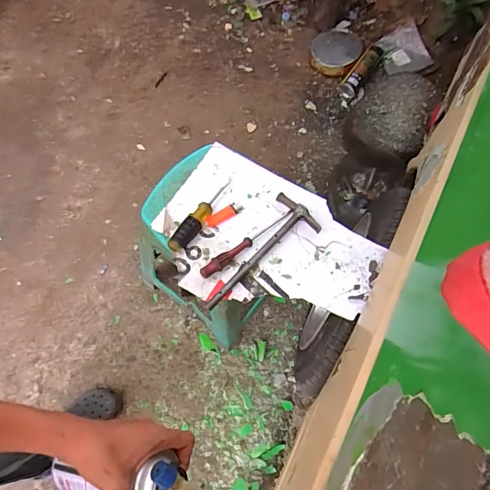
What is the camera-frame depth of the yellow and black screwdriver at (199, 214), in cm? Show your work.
Edges: (229, 182), (170, 249)
True span across the view ≈ 16.5 cm
Apparent span = sqrt((229 - 170)^2 + (249 - 182)^2) = 89 px
Focal length ≈ 400 px
Distance = focal length * true span / apparent span = 400 * 16.5 / 89 = 74.2 cm
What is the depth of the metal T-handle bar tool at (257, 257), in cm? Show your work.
Edges: (205, 308), (320, 225)
True span across the view ≈ 25.4 cm
Apparent span = sqrt((320 - 205)^2 + (308 - 225)^2) = 142 px
Distance = focal length * true span / apparent span = 400 * 25.4 / 142 = 71.5 cm
